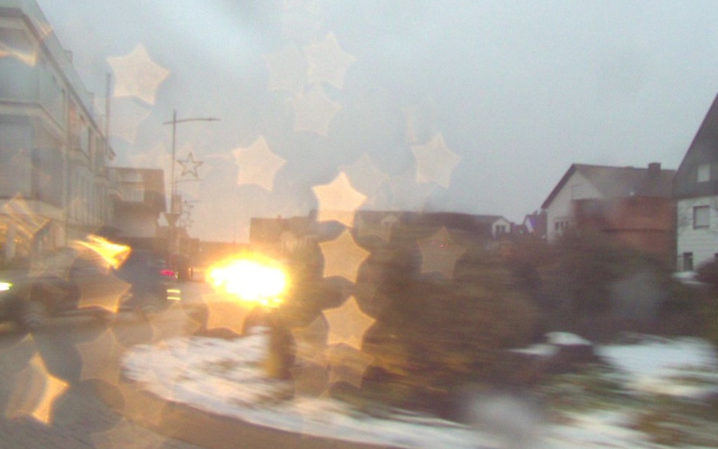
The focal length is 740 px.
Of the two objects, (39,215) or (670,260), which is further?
(39,215)

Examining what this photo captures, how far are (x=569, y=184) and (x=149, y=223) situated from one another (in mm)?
38682

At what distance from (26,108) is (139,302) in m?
12.3

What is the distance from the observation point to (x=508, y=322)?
668 centimetres

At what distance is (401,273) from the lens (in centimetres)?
633

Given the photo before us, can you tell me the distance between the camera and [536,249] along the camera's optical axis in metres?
9.41

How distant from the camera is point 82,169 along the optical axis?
37608 millimetres

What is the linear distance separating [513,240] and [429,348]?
3390 mm

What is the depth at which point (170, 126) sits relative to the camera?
121 feet

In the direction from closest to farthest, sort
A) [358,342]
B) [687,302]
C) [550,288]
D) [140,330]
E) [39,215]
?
[358,342] < [550,288] < [687,302] < [140,330] < [39,215]

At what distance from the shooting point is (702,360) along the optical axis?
23.9 feet

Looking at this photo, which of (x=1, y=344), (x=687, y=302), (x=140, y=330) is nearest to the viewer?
(x=687, y=302)

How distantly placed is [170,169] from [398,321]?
32.1 m

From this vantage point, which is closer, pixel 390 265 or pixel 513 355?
pixel 390 265

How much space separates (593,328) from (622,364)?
2158 mm

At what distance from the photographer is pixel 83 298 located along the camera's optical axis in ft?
49.2

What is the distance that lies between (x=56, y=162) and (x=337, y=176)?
25.1 meters

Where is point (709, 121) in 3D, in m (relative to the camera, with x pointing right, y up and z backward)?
(22.93, 6.52, -47.95)

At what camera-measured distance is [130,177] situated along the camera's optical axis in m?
74.6

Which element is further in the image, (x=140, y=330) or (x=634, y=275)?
(x=140, y=330)

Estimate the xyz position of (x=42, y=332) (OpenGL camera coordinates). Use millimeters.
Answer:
(-6030, -2013, -14347)

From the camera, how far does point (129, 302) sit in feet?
51.9

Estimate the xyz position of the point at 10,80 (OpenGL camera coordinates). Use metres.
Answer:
(-11.57, 4.64, -25.23)
